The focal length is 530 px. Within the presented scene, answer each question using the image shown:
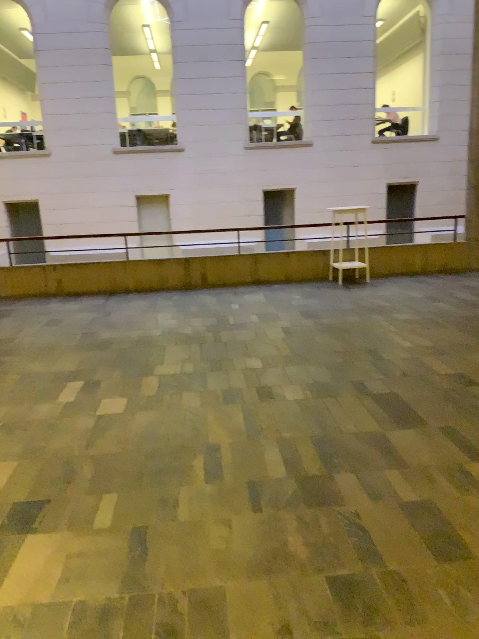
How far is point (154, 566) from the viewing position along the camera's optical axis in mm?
2189

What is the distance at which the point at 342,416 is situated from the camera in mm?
3537

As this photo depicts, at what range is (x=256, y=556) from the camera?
222cm

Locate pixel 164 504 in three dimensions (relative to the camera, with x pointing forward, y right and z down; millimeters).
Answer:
(2633, -366, 950)

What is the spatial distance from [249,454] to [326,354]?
1966 mm

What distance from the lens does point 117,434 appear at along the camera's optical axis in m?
3.43

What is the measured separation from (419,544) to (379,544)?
167 millimetres

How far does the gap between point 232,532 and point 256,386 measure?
1.82 metres

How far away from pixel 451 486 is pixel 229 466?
1.16 metres

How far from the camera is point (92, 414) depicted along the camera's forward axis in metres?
3.75

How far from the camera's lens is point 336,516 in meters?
2.46

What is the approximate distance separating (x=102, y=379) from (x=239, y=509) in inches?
88.3

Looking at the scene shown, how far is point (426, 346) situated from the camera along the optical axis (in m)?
5.00

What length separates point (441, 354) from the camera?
4.77m

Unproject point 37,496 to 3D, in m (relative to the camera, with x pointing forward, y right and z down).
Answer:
(2.74, -1.04, 0.95)

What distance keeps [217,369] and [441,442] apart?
202cm

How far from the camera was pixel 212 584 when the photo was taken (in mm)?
2072

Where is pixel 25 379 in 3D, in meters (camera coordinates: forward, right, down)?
(4.50, -1.81, 0.57)
